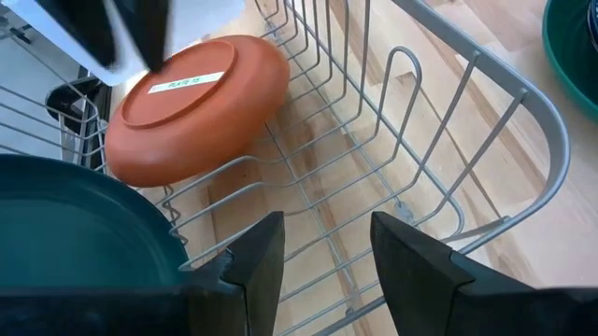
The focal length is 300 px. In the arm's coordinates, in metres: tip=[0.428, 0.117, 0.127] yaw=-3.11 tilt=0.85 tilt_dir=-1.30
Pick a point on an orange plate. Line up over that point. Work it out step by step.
Orange plate: at (193, 111)
Where the gripper would land: (364, 274)
Error right in the picture ≈ -0.105 m
Error up in the picture ≈ 0.106 m
Picture right, in the arm's axes = (cos(yaw), sin(yaw)) = (cos(-3.11), sin(-3.11)) = (-1.000, -0.032)
Picture up, in the arm's axes = (-sin(yaw), cos(yaw)) = (0.032, -1.000)
Move = error right × picture right + error up × picture up = -0.105 × (-1.000, -0.032) + 0.106 × (0.032, -1.000) = (0.108, -0.103) m
New position = tip + move = (0.428, 0.117) + (0.108, -0.103) = (0.536, 0.014) m
Distance to move = √(0.108² + (-0.103)²) = 0.149 m
Lined up before the move (within 0.02 m)? 0.149 ≥ 0.02, so no
